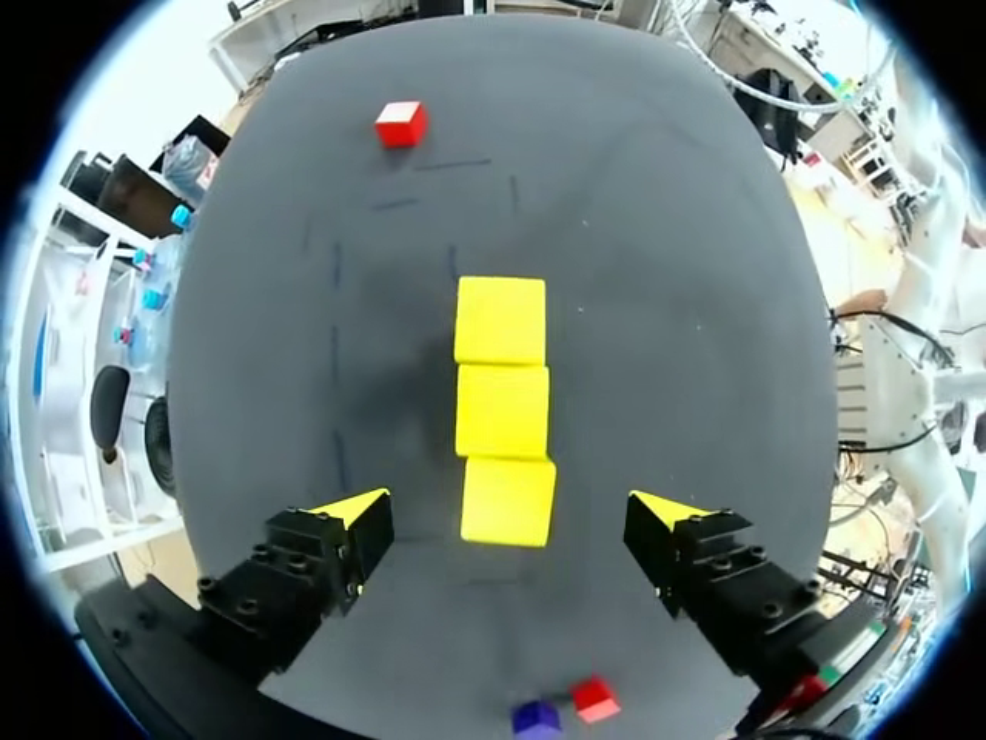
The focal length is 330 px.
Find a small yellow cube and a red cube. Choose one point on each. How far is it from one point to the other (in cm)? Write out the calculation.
Small yellow cube: at (501, 404), depth ≈ 10.7 cm
Red cube: at (402, 122), depth ≈ 18.2 cm
Gap in the image plane ≈ 21.8 cm
Depth gap = 18.2 - 10.7 = 7.5 cm
Distance = √(gap in the image plane² + depth gap²) = √(21.8² + 7.5²) = 23.1 cm
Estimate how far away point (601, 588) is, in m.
0.188
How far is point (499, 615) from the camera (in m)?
0.183
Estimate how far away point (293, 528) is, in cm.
6.3
